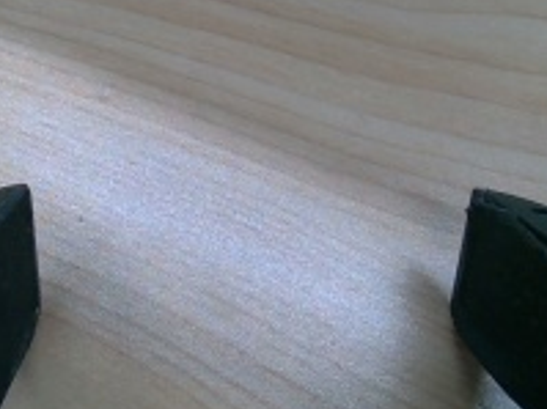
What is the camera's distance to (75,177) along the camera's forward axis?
0.370 feet

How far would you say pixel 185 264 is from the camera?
10.7 centimetres

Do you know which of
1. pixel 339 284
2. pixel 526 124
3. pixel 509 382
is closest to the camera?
pixel 509 382

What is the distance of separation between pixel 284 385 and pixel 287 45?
7.4cm

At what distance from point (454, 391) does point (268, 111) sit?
0.207ft

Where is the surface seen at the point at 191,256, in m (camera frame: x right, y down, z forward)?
(-0.015, 0.009, 0.108)

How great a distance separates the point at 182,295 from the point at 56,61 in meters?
0.060

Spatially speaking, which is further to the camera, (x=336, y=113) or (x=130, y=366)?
(x=336, y=113)

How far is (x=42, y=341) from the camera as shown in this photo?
9.7 cm

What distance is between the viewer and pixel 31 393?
0.093 metres

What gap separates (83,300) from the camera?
102 mm

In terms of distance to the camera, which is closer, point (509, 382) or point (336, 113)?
point (509, 382)

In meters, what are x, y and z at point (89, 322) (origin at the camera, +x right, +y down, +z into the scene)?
(-0.032, 0.020, 0.100)

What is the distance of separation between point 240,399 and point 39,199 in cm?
5.3

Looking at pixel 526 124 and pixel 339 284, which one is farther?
pixel 526 124

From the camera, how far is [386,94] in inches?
5.12

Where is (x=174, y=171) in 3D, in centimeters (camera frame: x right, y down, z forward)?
(-2.0, -0.6, 11.6)

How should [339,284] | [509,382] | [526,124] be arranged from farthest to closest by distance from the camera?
[526,124] > [339,284] > [509,382]

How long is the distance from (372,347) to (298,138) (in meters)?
0.043

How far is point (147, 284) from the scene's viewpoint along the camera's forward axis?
0.343 ft

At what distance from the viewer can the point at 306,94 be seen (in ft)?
0.419

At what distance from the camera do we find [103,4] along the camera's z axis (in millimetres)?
134

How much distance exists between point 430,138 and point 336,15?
37 mm
